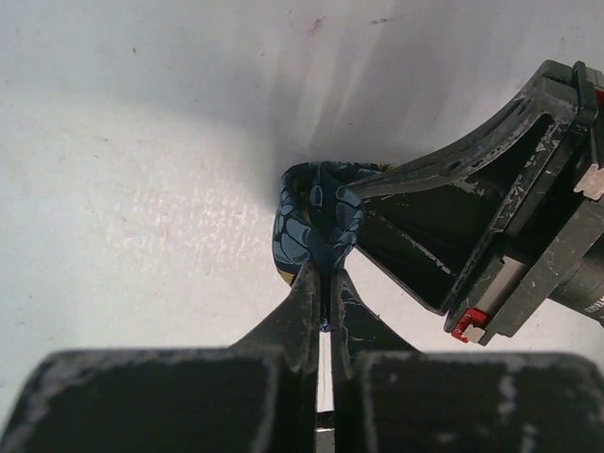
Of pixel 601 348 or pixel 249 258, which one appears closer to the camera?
pixel 249 258

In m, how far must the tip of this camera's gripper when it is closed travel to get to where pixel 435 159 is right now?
0.069

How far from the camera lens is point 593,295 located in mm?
132

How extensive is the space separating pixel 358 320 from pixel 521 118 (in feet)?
0.272

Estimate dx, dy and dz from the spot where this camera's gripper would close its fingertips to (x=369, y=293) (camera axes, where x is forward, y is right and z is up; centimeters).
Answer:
(11.4, 3.5, -2.6)

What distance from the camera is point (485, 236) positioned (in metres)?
0.141

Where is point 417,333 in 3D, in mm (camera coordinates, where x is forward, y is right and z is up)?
(301, 88, -81)

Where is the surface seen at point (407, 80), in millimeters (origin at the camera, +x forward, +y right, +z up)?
(199, 53, 73)

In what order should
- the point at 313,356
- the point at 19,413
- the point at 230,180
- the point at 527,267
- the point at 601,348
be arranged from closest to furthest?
the point at 19,413, the point at 313,356, the point at 527,267, the point at 230,180, the point at 601,348

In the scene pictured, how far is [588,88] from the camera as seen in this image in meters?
0.120

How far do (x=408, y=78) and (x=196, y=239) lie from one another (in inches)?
5.19

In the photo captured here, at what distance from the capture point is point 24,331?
198 millimetres

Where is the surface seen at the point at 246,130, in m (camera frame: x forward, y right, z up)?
(0.186, -0.025, 0.043)

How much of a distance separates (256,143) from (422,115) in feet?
0.294

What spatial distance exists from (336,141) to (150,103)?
0.281 feet

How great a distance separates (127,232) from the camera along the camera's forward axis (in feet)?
0.628

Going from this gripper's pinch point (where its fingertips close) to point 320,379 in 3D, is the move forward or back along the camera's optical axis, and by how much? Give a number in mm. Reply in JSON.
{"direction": "back", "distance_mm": 79}

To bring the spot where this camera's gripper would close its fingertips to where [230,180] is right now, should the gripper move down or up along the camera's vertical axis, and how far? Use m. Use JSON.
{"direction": "up", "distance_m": 0.040}

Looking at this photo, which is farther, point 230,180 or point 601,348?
point 601,348

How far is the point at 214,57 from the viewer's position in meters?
0.168

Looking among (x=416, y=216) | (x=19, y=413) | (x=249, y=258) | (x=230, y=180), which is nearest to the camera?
(x=19, y=413)

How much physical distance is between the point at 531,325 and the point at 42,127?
0.382m

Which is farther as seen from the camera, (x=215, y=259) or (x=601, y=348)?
(x=601, y=348)

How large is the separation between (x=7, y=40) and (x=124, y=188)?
6.4 centimetres

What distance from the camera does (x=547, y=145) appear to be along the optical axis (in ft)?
0.382

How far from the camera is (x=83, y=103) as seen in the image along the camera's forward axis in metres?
0.161

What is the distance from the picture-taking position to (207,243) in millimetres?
207
